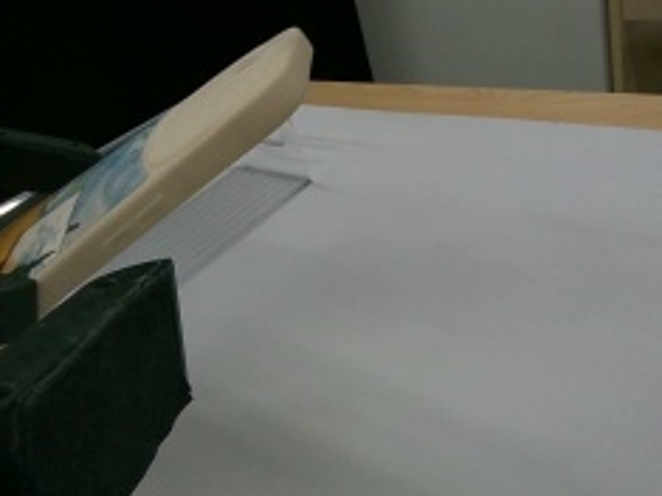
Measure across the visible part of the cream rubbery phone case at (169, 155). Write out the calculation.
Physical size ≈ 11.6 cm
Edge pixels: (26, 270), (308, 46)
Apparent size = √((308 − 26)² + (270 − 46)²) = 360 px
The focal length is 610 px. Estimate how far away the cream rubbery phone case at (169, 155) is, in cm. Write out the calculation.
Distance from the camera = focal length × physical size ÷ apparent size = 610 × 11.6 ÷ 360 = 19.7 cm
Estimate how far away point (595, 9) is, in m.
1.431
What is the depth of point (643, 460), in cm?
23.1
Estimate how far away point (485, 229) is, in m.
0.375
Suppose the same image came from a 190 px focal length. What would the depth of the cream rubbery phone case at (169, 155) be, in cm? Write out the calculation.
Distance from the camera = focal length × physical size ÷ apparent size = 190 × 11.6 ÷ 360 = 6.1 cm
